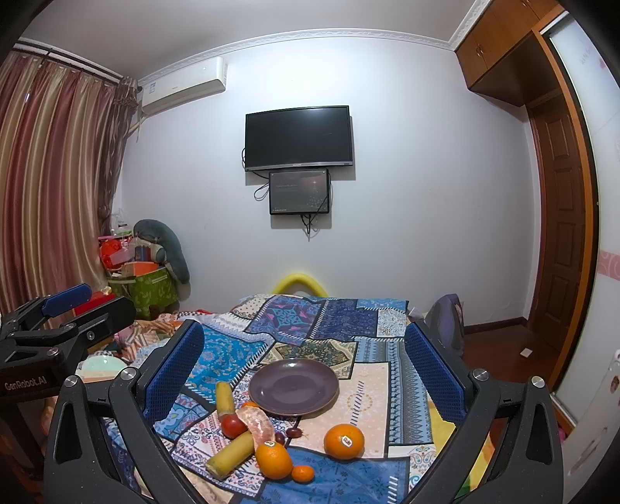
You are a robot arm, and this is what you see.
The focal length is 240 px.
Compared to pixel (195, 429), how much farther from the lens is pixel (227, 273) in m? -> About 1.41 m.
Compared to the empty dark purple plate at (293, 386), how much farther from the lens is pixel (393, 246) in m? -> About 1.07 m.
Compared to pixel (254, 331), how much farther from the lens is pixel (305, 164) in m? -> About 0.75 m.
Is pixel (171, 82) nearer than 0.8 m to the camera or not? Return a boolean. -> False
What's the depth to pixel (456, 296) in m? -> About 1.39 m.
